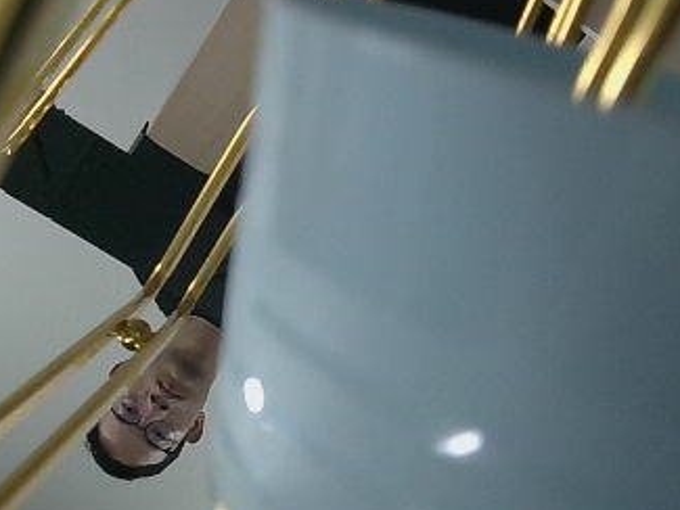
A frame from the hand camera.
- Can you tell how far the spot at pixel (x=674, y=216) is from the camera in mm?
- 95mm
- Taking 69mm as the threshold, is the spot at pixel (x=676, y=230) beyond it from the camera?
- Yep
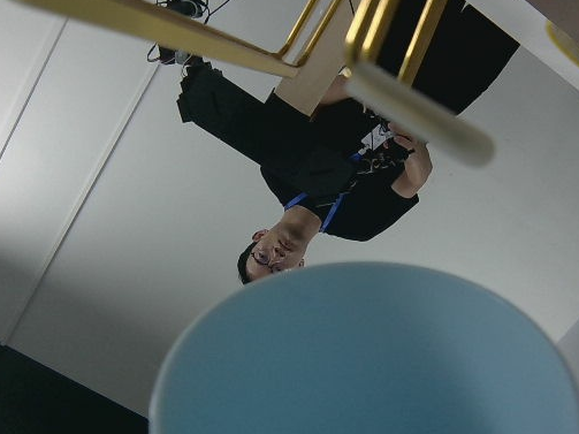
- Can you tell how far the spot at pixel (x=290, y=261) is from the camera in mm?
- 1696mm
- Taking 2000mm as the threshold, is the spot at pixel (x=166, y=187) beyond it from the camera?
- Yep
